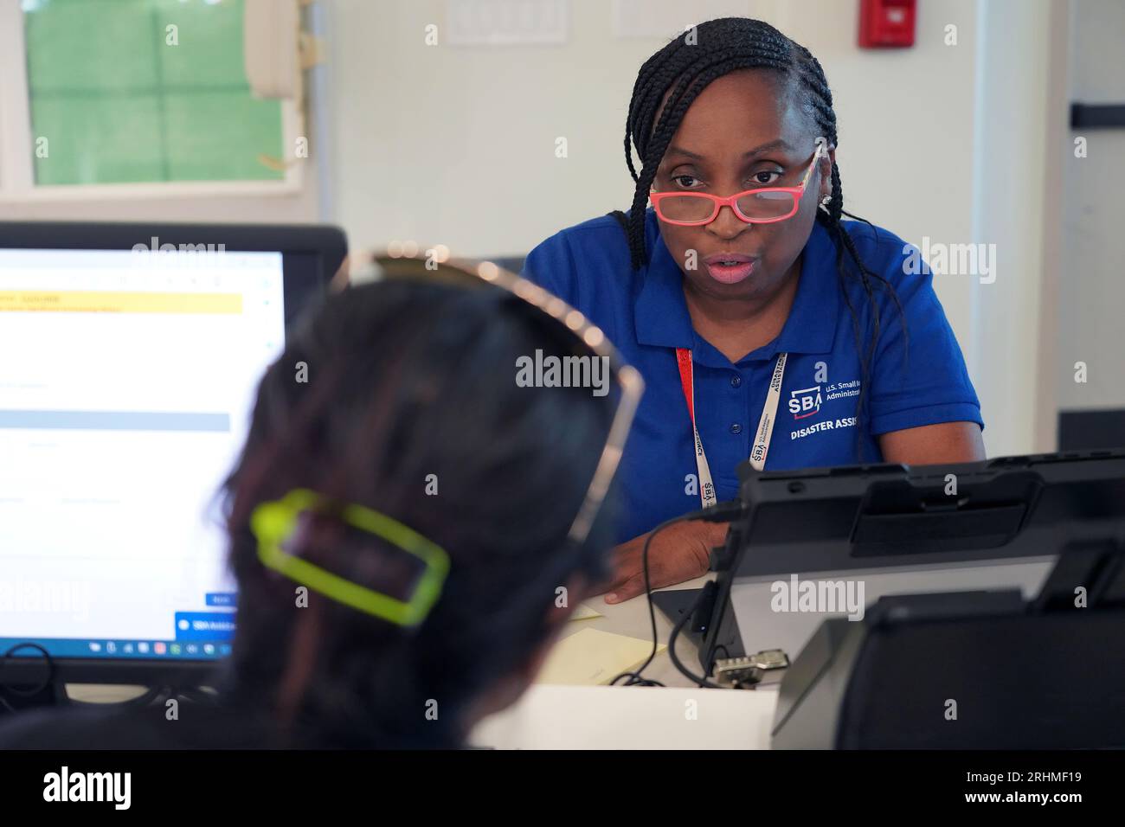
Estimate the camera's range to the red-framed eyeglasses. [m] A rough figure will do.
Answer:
1.5
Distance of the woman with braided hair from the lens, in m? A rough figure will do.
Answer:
1.6
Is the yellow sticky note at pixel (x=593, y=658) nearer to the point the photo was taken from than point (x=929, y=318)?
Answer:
yes
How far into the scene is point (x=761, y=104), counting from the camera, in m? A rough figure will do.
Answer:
1.5
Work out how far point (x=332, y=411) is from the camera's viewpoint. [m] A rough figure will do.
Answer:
0.8
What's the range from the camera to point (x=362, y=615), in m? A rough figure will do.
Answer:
0.8
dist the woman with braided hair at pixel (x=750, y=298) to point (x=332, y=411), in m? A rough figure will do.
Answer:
0.9
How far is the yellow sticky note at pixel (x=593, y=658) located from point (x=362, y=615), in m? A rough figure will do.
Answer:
0.4
